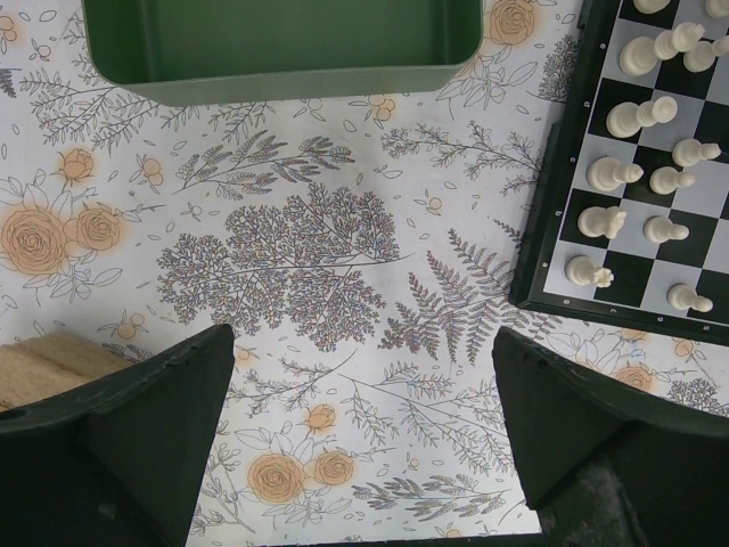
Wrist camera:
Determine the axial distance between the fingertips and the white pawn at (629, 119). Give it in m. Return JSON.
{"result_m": 0.147}
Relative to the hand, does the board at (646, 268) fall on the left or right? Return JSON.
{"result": "right"}
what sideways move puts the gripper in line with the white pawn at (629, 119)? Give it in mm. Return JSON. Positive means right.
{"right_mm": 149}
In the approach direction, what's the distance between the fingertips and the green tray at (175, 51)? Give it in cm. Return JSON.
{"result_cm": 18.3}
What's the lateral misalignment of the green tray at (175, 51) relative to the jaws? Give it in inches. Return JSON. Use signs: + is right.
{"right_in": -4.3}
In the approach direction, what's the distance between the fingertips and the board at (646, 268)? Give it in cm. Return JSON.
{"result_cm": 10.1}
